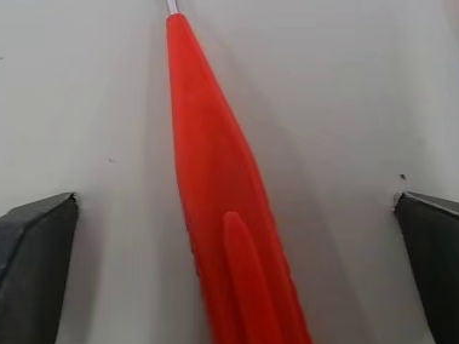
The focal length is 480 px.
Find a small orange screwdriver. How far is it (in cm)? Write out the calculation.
Location: (225, 244)
Endpoints: (188, 231), (270, 210)
Size in the image = sqrt((270 - 188)^2 + (231 - 210)^2) = 85 px
Actual size: about 1.7 cm
Depth = focal length * actual size / size in the image = 480 * 1.7 / 85 = 9.6 cm
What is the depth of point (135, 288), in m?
0.093
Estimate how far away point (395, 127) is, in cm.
10.8
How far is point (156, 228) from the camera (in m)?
0.098
